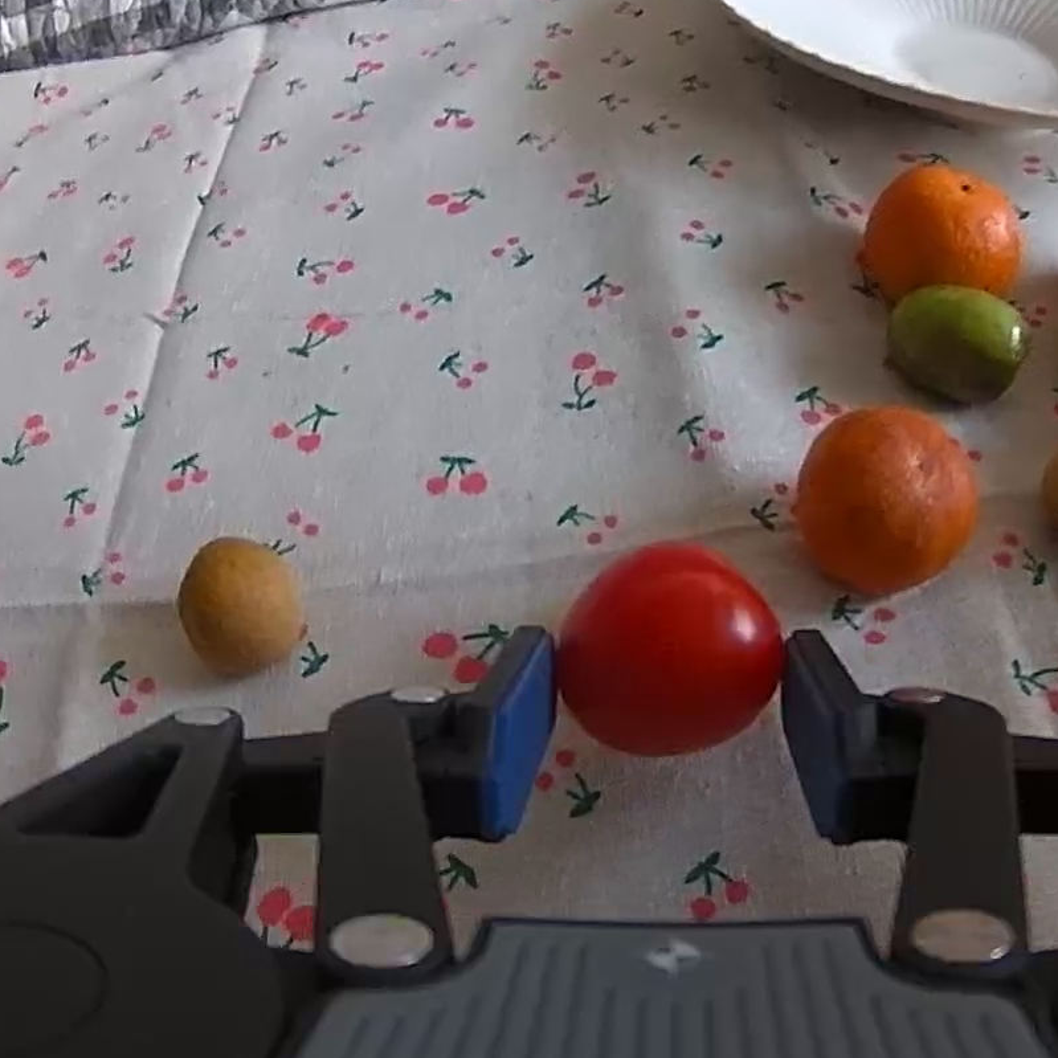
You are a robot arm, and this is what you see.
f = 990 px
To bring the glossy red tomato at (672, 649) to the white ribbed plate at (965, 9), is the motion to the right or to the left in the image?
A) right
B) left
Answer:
A)
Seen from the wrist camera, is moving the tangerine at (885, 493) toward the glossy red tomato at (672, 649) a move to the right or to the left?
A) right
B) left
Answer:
B)
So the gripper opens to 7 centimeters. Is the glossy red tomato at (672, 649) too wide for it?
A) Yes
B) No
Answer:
B)
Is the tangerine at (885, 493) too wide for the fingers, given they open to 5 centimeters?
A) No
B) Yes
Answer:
A)
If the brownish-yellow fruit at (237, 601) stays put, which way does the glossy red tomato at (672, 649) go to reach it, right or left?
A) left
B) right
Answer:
A)
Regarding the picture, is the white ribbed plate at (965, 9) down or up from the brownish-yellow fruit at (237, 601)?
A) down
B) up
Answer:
B)
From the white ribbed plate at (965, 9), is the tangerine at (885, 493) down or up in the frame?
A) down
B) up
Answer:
A)
